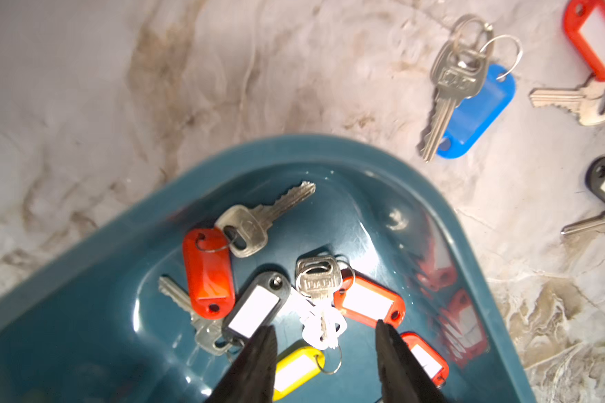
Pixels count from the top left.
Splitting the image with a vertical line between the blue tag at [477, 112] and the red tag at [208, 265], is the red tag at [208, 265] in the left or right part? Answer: left
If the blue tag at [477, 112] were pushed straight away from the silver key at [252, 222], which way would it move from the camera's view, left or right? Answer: right
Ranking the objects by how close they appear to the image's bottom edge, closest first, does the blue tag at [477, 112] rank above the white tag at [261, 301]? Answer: no
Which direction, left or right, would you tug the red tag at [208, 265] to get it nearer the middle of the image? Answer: right
